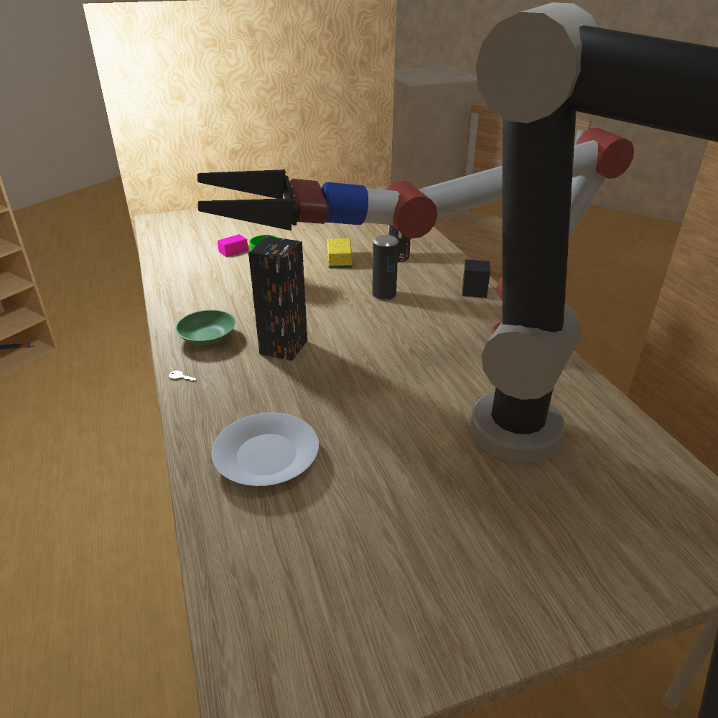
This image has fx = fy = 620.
Q: Is the bowl @ 205,327 at less than 2 metres from the camera?
A: Yes.
Q: Between the point at 703,533 and the block @ 232,245, which is at greater depth?
A: Looks like the block @ 232,245.
Q: The key @ 179,375 and the sponge @ 339,253: distance in meters?
A: It comes to 0.52 metres.
Q: Please tell me whether the key @ 179,375 or the sponge @ 339,253 is farther from the camera.
A: The sponge is further away.
Q: Camera-to-point at 708,446 range in meters?
A: About 1.62 metres.
